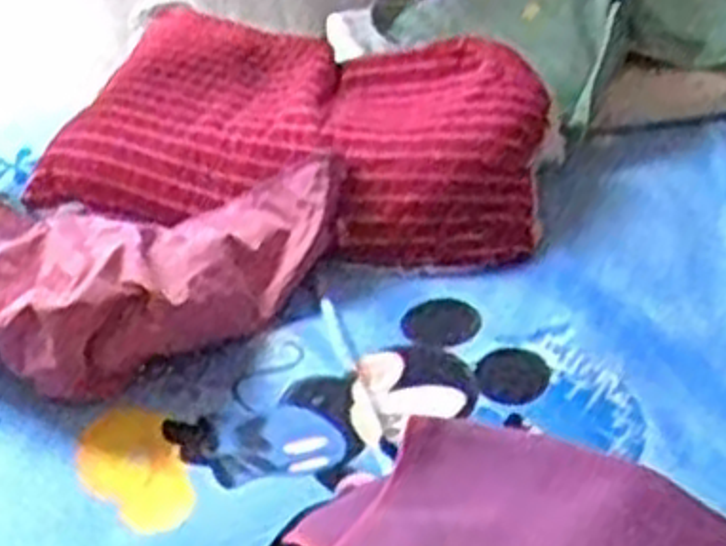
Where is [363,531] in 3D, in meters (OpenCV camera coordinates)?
(0.000, 0.158, 0.790)

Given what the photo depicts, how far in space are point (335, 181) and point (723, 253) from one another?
330mm

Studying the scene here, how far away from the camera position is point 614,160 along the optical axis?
1.238m

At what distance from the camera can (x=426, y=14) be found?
134.9 centimetres

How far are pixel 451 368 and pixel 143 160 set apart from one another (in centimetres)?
34.3

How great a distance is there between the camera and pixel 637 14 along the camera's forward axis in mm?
1284

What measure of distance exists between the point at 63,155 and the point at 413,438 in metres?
0.486

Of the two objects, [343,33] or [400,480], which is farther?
[343,33]

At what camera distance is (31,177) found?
118.7 cm

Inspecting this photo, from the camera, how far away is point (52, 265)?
3.377 ft

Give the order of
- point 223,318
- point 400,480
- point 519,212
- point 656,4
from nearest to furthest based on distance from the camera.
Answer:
point 400,480 → point 223,318 → point 519,212 → point 656,4

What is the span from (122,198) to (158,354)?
229 millimetres

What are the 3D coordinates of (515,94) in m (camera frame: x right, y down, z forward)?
(0.138, -0.163, 1.202)

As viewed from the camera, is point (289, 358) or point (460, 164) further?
point (460, 164)

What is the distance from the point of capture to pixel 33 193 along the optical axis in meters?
1.198

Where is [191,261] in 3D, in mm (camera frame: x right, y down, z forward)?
(-136, -9, 1019)

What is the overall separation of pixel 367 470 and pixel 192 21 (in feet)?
1.912

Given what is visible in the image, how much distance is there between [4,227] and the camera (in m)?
1.139

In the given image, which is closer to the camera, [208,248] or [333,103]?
[208,248]

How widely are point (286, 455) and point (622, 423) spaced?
0.253 m

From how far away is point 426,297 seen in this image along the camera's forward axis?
110.3 centimetres

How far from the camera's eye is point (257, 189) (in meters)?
1.130

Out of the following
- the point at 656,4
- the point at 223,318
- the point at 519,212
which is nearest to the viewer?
the point at 223,318
